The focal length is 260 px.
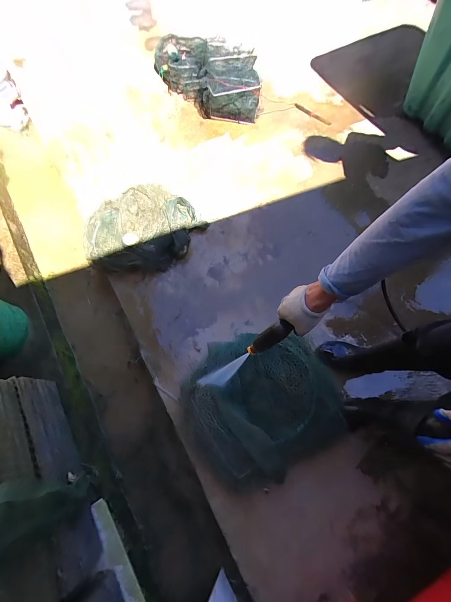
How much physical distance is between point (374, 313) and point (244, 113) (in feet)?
4.107

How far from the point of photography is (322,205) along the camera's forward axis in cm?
132.7

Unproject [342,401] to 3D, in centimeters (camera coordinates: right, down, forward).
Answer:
(42.8, 36.9, 96.2)

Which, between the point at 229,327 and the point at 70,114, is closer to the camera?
the point at 229,327

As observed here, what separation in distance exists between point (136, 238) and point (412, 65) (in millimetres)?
2441

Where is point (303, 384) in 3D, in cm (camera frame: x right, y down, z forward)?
(27.0, 29.0, 91.1)

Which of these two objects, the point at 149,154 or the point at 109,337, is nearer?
the point at 109,337

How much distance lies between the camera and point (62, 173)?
1420 millimetres

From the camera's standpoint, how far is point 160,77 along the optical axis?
1435 millimetres

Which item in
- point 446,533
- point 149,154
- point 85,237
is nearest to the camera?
point 446,533

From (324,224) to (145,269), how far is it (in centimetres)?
88.8

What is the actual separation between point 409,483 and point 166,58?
224.3 cm

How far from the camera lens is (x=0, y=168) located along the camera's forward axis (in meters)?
1.442

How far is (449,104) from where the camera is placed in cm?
139.7

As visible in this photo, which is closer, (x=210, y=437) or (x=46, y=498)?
(x=46, y=498)

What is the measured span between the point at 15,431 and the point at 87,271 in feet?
2.527

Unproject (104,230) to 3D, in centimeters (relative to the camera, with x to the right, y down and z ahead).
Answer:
(-52.9, -30.7, 114.9)

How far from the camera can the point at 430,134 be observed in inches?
60.25

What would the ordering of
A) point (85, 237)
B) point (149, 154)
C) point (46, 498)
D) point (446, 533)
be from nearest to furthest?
point (46, 498)
point (446, 533)
point (85, 237)
point (149, 154)

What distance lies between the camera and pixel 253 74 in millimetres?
1330

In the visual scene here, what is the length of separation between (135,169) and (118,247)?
70.4 cm

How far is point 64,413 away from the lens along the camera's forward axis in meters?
0.994

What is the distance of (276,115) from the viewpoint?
1.490m
